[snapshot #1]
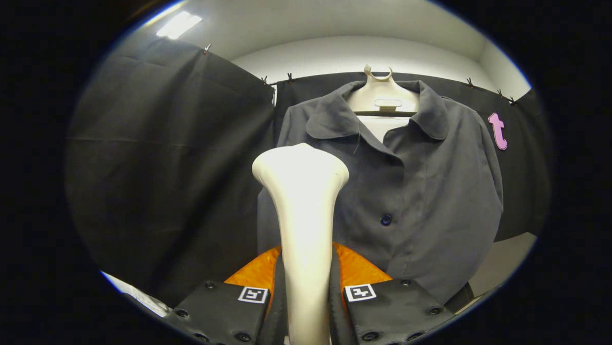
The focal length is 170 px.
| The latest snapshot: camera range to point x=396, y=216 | 21 cm |
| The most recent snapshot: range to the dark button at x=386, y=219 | 22 cm |
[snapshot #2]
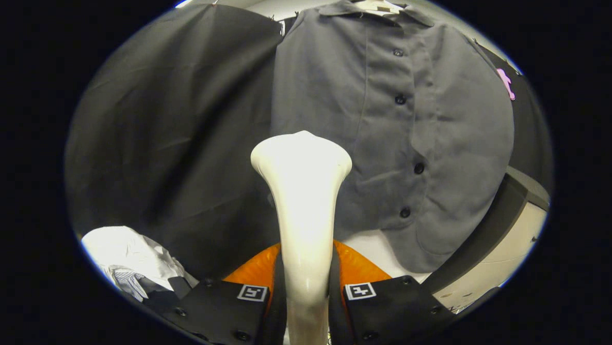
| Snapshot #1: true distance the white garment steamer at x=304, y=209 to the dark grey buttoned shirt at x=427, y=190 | 20 cm |
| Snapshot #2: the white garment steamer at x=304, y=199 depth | 12 cm |
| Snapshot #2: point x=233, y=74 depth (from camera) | 67 cm |
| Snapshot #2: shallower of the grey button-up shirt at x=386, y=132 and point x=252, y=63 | the grey button-up shirt at x=386, y=132 |
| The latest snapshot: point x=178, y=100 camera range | 47 cm |
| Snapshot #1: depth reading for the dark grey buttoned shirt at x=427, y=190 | 20 cm |
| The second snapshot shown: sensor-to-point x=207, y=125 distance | 62 cm |
